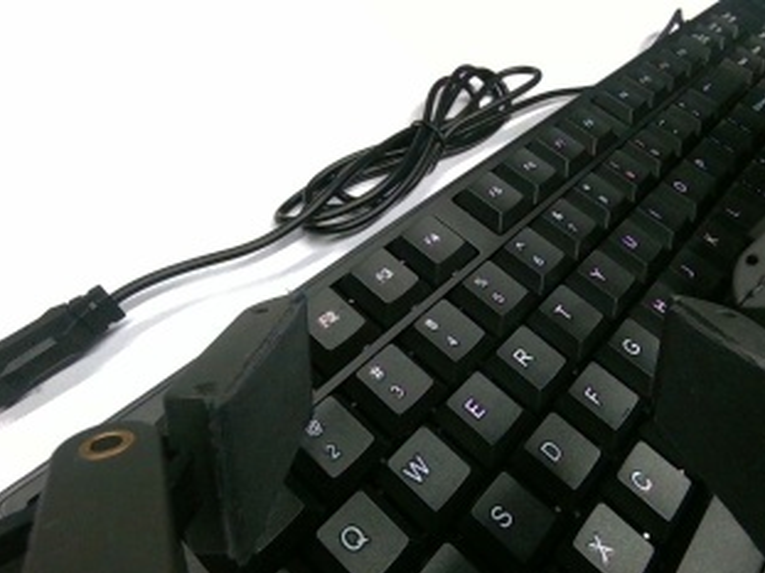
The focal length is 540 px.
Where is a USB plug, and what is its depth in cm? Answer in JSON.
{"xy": [13, 362], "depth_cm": 12.2}
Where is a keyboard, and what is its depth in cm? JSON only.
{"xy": [485, 475], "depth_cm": 11.7}
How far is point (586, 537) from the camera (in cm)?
10.9
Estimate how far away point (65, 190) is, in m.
0.17
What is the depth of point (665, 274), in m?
0.16
